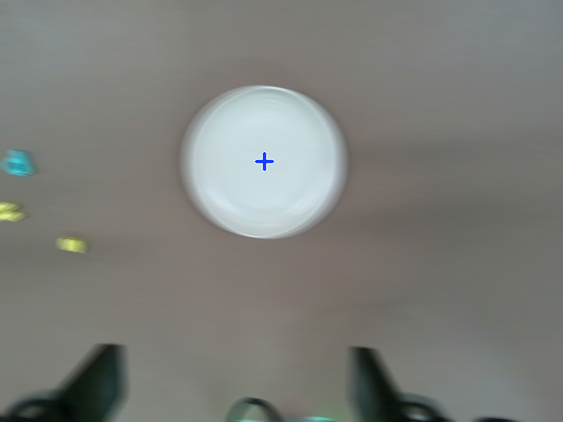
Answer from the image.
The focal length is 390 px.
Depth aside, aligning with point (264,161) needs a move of 1.1 cm right and 8.6 cm up.
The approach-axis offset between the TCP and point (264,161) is 36.8 cm.
